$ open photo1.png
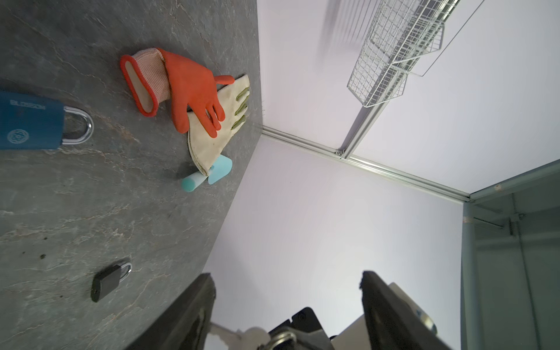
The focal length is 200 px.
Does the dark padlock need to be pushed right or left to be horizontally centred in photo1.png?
right

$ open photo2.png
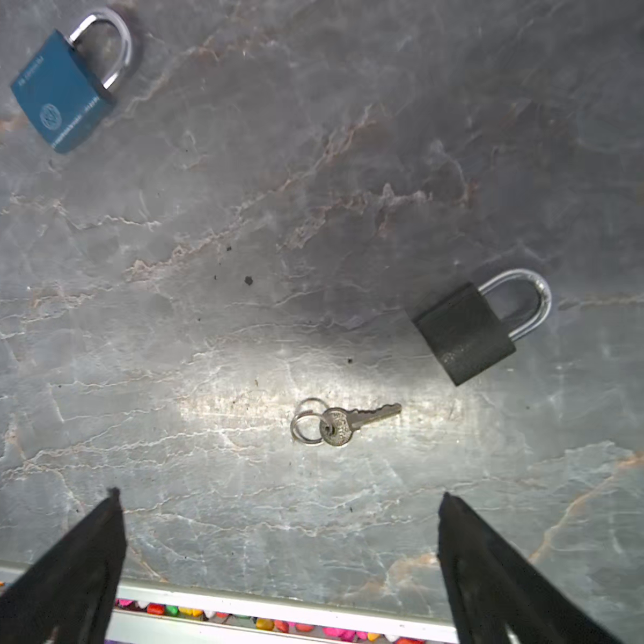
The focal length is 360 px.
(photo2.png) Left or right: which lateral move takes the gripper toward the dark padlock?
right

